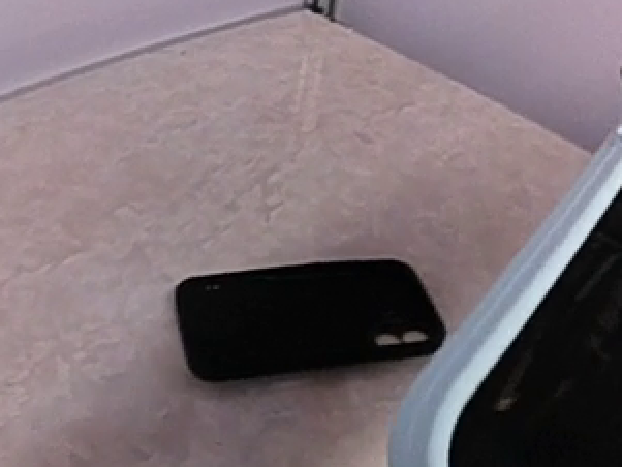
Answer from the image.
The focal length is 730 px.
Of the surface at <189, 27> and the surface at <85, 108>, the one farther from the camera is the surface at <189, 27>.
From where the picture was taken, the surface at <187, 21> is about 76 centimetres away.
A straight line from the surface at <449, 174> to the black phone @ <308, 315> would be 22 centimetres long.
